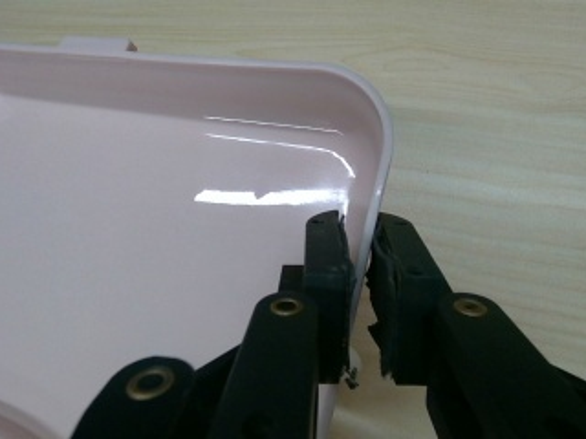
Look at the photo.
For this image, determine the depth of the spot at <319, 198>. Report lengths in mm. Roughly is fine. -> 139 millimetres
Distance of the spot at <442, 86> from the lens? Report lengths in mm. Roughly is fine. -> 220 millimetres
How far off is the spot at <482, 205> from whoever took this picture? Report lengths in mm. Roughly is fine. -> 198 millimetres
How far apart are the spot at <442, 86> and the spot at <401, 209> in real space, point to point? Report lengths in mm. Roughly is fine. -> 76 millimetres
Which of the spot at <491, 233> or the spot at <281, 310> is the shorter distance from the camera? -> the spot at <281, 310>
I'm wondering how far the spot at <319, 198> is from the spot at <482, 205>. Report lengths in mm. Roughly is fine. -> 106 millimetres
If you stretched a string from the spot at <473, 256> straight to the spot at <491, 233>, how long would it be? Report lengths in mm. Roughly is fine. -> 15 millimetres
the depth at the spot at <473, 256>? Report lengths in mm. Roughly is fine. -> 194 millimetres
